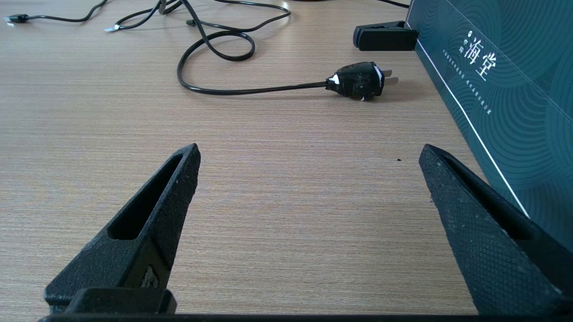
Query: Camera-wise, the spot at pixel (113, 237) or the spot at pixel (63, 98), which is closer?
Result: the spot at pixel (113, 237)
Query: Guess how far the spot at pixel (326, 160) is from the lens.
Result: roughly 193 millimetres
Query: Tell me the distance between the camera and the spot at pixel (71, 271).
Result: roughly 63 millimetres
Query: How long would a straight line from the spot at pixel (63, 98) to the spot at pixel (401, 108) be?
Result: roughly 298 millimetres
Query: Could you work out the distance between the spot at pixel (71, 271) and the spot at pixel (326, 160)?
Result: roughly 152 millimetres
Query: What's the distance to the spot at pixel (401, 108) from the camera position?
Result: roughly 228 millimetres
